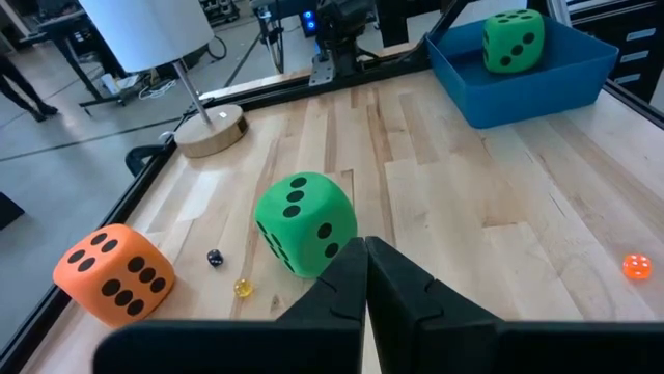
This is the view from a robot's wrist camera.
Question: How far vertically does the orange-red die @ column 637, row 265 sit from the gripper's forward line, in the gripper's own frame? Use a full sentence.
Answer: In the gripper's frame, the orange-red die @ column 637, row 265 sits relative to its pointing line, up or down, at 9.0 centimetres down.

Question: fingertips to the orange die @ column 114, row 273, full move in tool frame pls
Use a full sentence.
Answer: Shift 22.5 centimetres to the left, 13.2 centimetres down and 17.9 centimetres forward.

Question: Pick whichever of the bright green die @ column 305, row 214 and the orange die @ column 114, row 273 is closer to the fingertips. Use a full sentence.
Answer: Looking at the bright green die @ column 305, row 214 and the orange die @ column 114, row 273, the one closer to the robot's fingers is the bright green die.

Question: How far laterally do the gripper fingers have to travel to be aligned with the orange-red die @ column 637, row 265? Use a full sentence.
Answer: With respect to the gripper tips, the lateral displacement of the orange-red die @ column 637, row 265 is 22.9 centimetres to the right.

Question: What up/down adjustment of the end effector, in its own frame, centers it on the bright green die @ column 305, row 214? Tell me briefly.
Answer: Move the gripper 6.9 centimetres down.

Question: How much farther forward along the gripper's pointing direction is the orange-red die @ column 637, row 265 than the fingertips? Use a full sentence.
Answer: In the pointing direction, the distance still to close between the jaws and the orange-red die @ column 637, row 265 is 13.1 centimetres.

